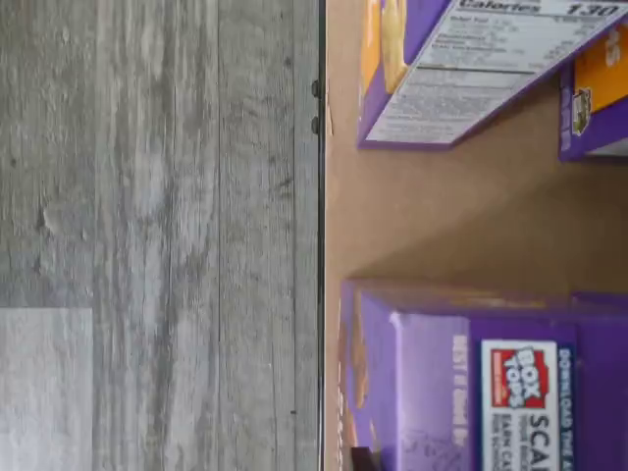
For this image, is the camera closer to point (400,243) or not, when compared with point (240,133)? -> Yes.
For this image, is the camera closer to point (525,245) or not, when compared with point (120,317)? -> Yes.
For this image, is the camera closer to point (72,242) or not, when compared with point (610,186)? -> No.
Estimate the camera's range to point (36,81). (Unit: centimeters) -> 36.5
